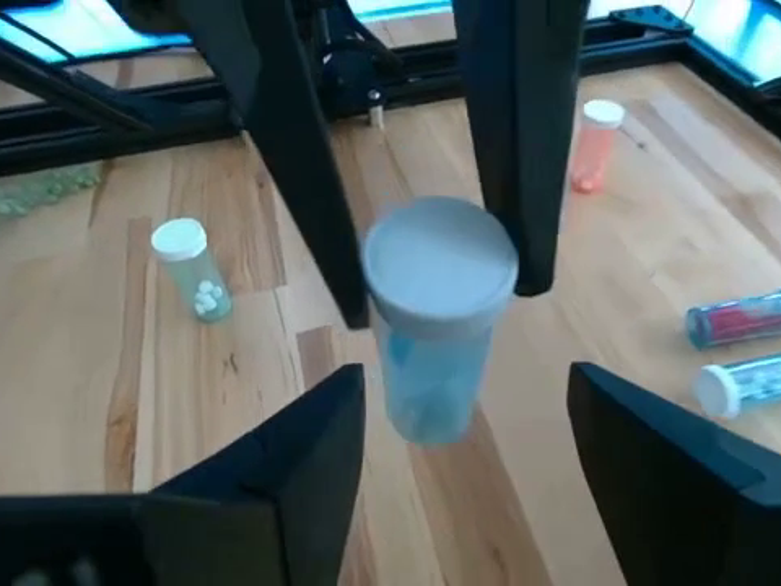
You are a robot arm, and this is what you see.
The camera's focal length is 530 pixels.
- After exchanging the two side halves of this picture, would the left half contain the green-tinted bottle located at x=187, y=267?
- No
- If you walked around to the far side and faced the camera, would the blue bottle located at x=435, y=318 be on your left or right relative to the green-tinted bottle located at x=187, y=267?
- Left
